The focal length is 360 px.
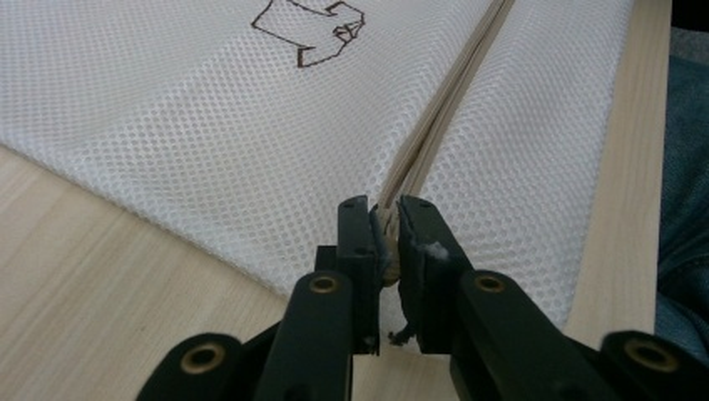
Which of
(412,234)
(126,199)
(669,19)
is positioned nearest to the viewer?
(412,234)

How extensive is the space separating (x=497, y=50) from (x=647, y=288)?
14.1 cm

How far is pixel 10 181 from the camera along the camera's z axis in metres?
0.16

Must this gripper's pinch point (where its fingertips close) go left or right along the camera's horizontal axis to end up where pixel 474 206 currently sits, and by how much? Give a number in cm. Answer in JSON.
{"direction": "right", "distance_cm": 4.1}

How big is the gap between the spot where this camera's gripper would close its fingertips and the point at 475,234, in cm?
5.0

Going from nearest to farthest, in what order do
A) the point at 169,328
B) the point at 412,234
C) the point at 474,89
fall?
1. the point at 412,234
2. the point at 169,328
3. the point at 474,89

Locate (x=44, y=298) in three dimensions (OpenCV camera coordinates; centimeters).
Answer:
(-12.1, 3.8, 14.1)

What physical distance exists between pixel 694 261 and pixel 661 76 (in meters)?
0.12

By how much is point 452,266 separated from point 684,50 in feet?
5.56

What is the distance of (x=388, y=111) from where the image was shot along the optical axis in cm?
18.8

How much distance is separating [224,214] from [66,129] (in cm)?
9.4

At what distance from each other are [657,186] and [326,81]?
176mm

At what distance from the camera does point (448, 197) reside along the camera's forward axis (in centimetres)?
15.4

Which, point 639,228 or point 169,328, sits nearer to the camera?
point 169,328

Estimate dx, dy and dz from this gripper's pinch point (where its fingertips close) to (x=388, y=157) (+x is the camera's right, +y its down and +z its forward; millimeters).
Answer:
(6, -27, 56)

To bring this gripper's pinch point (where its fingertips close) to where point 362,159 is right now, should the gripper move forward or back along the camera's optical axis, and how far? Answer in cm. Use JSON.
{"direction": "forward", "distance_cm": 6.0}

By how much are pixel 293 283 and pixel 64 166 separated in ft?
0.40

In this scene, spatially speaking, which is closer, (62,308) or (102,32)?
(62,308)

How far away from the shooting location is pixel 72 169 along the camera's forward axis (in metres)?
0.17

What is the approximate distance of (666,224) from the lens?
0.26 metres

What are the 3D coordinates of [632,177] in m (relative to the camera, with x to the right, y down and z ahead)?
(0.139, -0.011, 0.180)

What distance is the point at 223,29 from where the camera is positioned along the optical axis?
211 millimetres

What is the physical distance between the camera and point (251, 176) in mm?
169

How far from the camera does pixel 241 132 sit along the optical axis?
7.09 inches

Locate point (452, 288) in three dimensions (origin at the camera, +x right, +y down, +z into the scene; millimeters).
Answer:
(21, 19, 78)

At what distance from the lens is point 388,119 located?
0.18 metres

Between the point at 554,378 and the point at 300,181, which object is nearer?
the point at 554,378
